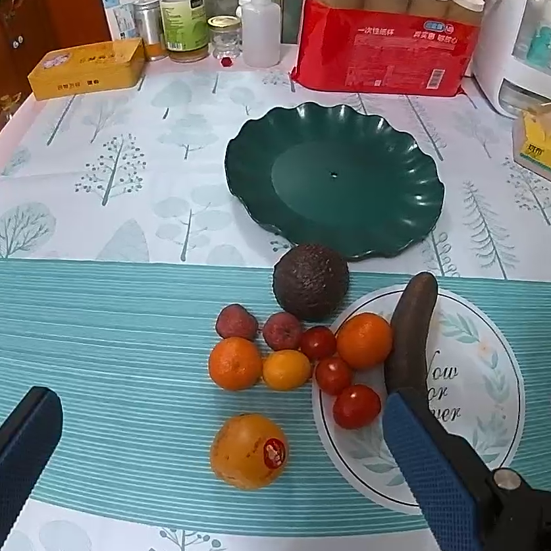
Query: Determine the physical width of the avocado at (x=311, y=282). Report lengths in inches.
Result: 2.4 inches
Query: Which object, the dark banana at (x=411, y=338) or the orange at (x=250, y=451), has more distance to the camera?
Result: The dark banana
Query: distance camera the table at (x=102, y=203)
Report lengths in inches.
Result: 16.9 inches
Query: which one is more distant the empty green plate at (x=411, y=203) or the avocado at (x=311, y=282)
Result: The empty green plate
